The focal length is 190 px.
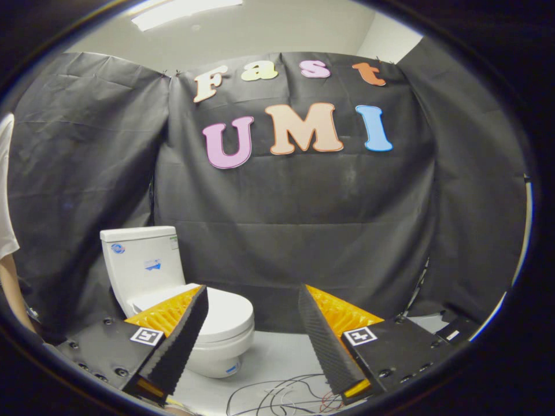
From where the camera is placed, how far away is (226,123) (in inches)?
34.76

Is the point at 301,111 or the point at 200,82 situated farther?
the point at 200,82

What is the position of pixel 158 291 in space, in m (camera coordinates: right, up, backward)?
(-0.506, -0.414, -0.625)

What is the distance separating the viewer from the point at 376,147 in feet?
2.407

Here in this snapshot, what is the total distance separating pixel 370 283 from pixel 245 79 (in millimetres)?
1382

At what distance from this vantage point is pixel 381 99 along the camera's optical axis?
719mm

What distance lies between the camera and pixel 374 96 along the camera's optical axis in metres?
0.725

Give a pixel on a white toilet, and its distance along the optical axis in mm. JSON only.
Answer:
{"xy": [156, 271], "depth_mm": 640}

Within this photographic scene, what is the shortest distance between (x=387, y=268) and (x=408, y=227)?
0.236 m

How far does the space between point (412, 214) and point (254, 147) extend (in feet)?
2.719

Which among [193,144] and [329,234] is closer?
[329,234]

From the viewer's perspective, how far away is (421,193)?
0.713 m

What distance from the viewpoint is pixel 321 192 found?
799 millimetres

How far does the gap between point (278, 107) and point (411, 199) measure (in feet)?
2.620

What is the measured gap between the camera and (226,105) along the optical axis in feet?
2.872

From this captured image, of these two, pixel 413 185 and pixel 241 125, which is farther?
pixel 241 125

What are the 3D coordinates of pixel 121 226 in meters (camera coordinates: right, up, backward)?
(-0.826, -0.106, -0.751)

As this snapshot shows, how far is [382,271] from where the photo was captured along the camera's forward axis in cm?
73.2

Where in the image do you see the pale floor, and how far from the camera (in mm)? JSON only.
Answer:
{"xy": [284, 352], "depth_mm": 613}
